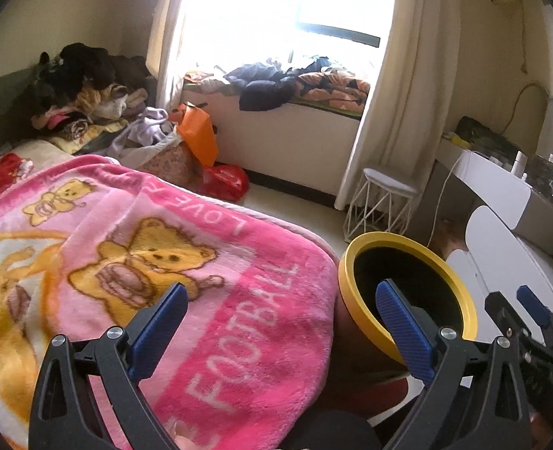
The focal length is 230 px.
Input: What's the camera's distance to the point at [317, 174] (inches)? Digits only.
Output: 61.9
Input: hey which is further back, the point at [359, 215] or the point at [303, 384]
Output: point at [359, 215]
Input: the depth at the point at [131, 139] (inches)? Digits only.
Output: 46.4
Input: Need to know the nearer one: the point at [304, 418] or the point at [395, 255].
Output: point at [304, 418]
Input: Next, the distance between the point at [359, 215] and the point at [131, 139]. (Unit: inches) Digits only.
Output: 60.2
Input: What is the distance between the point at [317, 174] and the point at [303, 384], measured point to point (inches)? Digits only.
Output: 58.5
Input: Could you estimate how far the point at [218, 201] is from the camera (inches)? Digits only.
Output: 18.8
